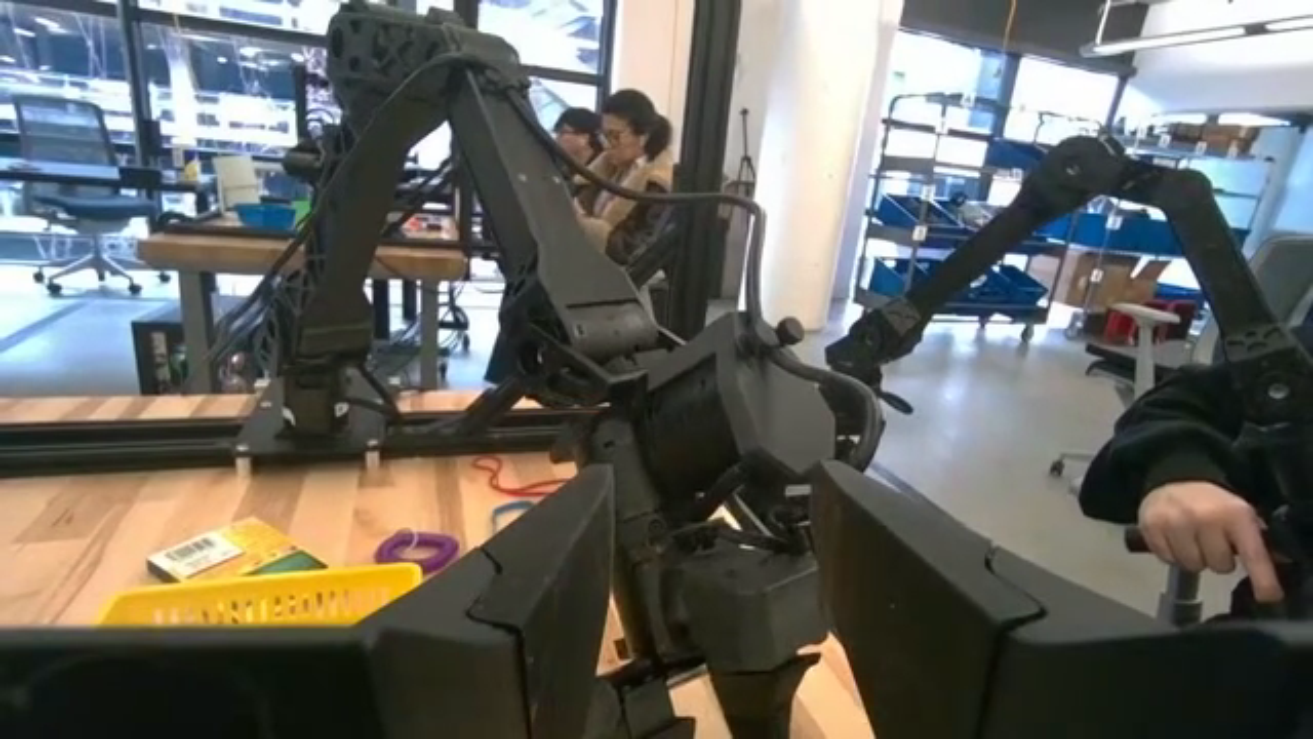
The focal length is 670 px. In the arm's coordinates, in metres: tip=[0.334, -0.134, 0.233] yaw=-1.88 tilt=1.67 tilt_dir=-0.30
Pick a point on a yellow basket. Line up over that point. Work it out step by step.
Yellow basket: pixel (325, 596)
Where the gripper would land: below the picture
Gap right in the picture ≈ -0.185 m
Gap up in the picture ≈ 0.234 m
Picture right, in the arm's axes = (cos(yaw), sin(yaw)) = (cos(-1.88), sin(-1.88)) = (-0.304, -0.953)
Picture up, in the arm's axes = (-sin(yaw), cos(yaw)) = (0.953, -0.304)
Move = gap right * picture right + gap up * picture up = -0.185 * (-0.304, -0.953) + 0.234 * (0.953, -0.304) = (0.279, 0.105) m
Target = tip + move = (0.334, -0.134) + (0.279, 0.105) = (0.613, -0.029) m
Distance to move = sqrt(0.279^2 + 0.105^2) = 0.298 m
Lined up before the move (within 0.02 m)? 0.298 >= 0.02, so no
